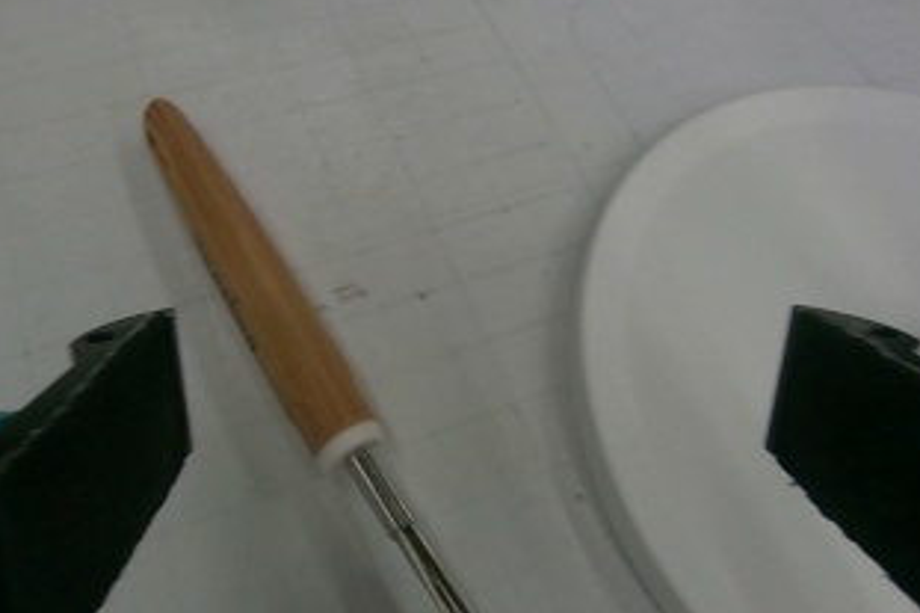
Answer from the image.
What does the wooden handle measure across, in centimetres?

Approx. 2 centimeters.

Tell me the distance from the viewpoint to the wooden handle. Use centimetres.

Approx. 15 centimeters.

